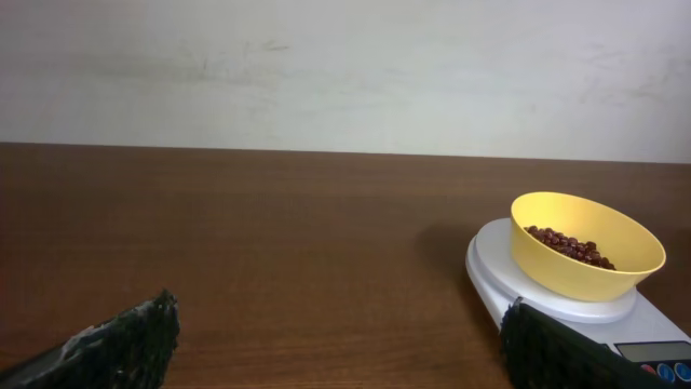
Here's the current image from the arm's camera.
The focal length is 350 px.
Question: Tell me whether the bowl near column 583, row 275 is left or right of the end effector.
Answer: Right.

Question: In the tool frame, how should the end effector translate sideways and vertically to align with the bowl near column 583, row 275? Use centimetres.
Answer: 18.3 centimetres to the right / 10.0 centimetres down.

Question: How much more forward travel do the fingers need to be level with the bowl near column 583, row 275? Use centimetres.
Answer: ~14.2 centimetres.

